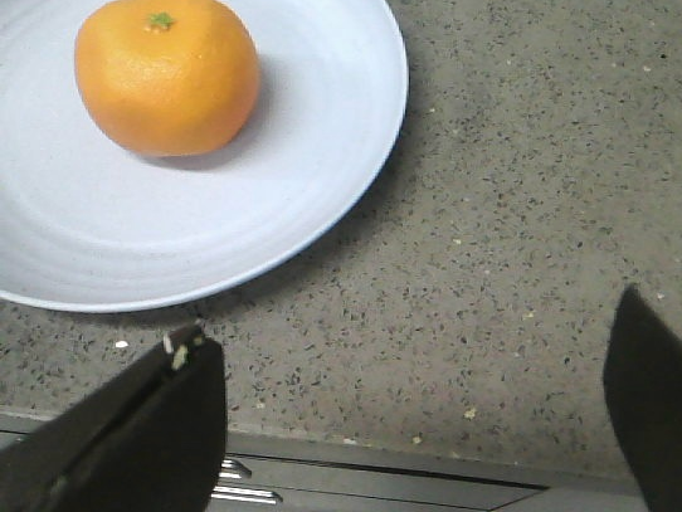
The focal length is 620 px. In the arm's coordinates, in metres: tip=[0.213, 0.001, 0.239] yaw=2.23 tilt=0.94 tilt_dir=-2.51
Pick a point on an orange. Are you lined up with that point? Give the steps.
Orange: at (166, 58)
Going straight down, the gripper lands at: (400, 478)
Gap right in the picture ≈ -0.089 m
Gap up in the picture ≈ 0.137 m
Picture right, in the arm's axes = (cos(yaw), sin(yaw)) = (cos(2.23), sin(2.23)) = (-0.612, 0.790)
Picture up, in the arm's axes = (-sin(yaw), cos(yaw)) = (-0.790, -0.612)
Move = gap right × picture right + gap up × picture up = -0.089 × (-0.612, 0.790) + 0.137 × (-0.790, -0.612) = (-0.054, -0.154) m
New position = tip + move = (0.213, 0.001) + (-0.054, -0.154) = (0.159, -0.153) m
Distance to move = √((-0.054)² + (-0.154)²) = 0.163 m
Lined up (within 0.02 m)? 0.163 ≥ 0.02, so no
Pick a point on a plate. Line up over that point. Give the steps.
Plate: at (110, 229)
Going straight down, the gripper lands at: (400, 478)
Gap right in the picture ≈ -0.121 m
Gap up in the picture ≈ 0.097 m
Picture right, in the arm's axes = (cos(yaw), sin(yaw)) = (cos(2.23), sin(2.23)) = (-0.612, 0.790)
Picture up, in the arm's axes = (-sin(yaw), cos(yaw)) = (-0.790, -0.612)
Move = gap right × picture right + gap up × picture up = -0.121 × (-0.612, 0.790) + 0.097 × (-0.790, -0.612) = (-0.003, -0.155) m
New position = tip + move = (0.213, 0.001) + (-0.003, -0.155) = (0.210, -0.154) m
Distance to move = √((-0.003)² + (-0.155)²) = 0.155 m
Lined up to begin with (within 0.02 m)? 0.155 ≥ 0.02, so no
